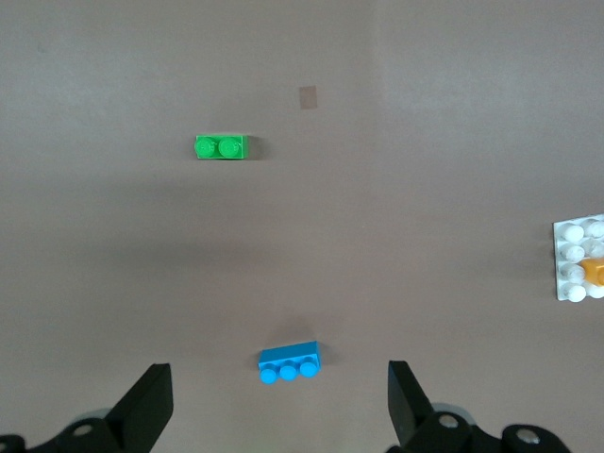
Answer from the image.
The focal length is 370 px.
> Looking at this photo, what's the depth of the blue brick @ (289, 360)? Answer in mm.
567 mm
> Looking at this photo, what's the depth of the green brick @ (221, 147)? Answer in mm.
476 mm
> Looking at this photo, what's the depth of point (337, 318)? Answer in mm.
586 mm
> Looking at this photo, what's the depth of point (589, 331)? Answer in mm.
578 mm
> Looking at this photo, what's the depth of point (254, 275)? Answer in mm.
572 mm
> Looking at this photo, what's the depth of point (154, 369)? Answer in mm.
183 mm
